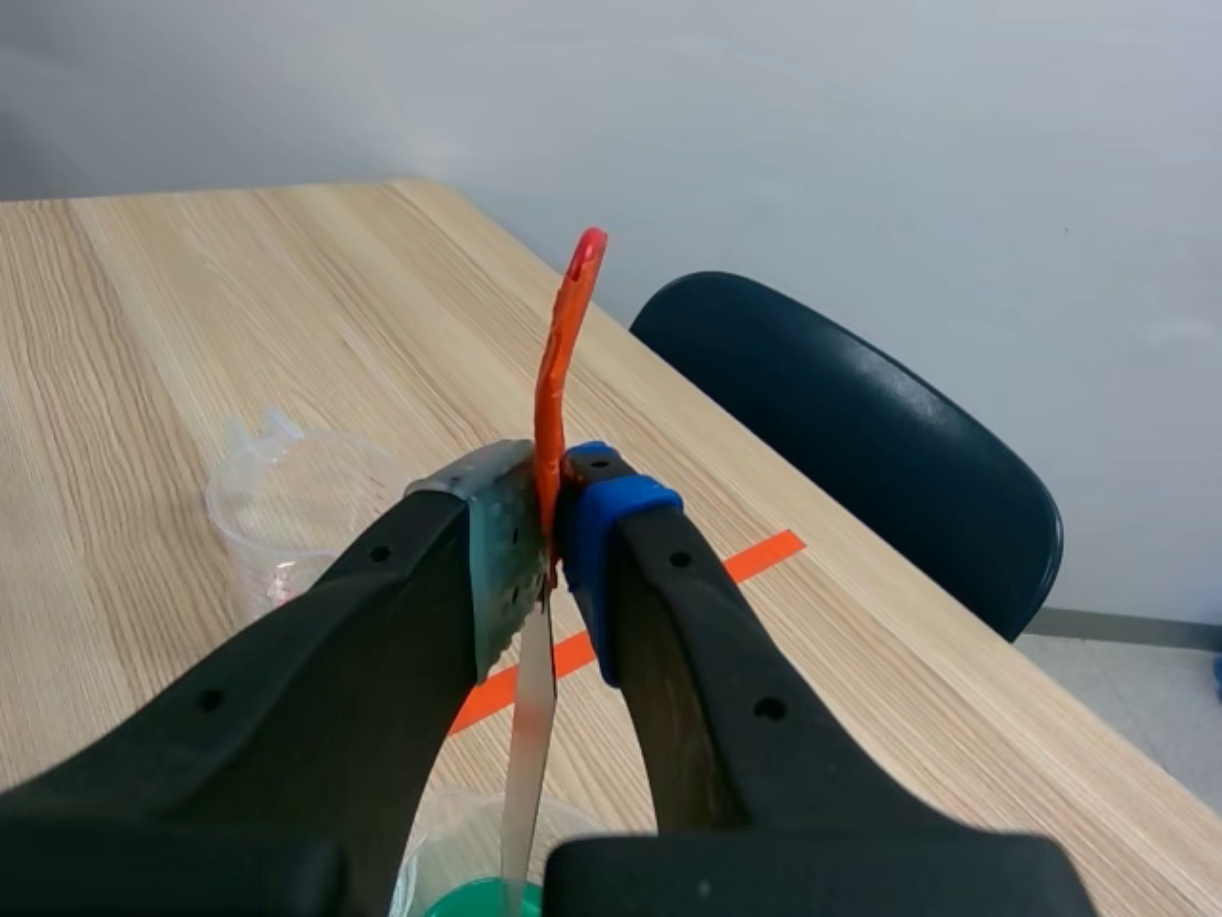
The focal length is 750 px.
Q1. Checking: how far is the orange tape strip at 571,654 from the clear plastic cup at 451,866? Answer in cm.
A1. roughly 13.1 centimeters

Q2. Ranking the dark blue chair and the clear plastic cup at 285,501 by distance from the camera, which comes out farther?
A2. the dark blue chair

